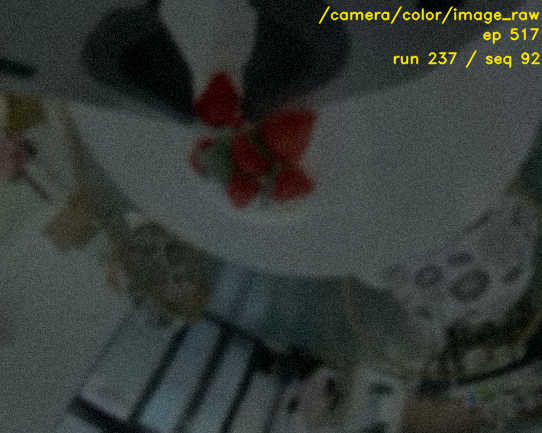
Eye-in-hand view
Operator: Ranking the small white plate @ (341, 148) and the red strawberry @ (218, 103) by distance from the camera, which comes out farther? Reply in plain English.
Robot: The small white plate lies farther out.
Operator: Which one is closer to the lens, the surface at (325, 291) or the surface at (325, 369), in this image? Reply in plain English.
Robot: Looks like the surface at (325, 291).
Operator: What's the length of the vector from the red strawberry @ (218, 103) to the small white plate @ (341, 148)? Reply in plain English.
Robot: Straight line: 0.086 m.
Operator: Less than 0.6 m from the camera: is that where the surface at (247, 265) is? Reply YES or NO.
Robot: YES
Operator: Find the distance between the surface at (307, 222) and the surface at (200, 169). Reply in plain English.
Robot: About 0.112 m.
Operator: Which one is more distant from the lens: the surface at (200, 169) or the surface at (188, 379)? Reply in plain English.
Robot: the surface at (188, 379)
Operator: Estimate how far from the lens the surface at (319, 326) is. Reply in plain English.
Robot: Maybe 2.471 m.
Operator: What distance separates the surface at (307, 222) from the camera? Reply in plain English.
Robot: Around 0.184 m.
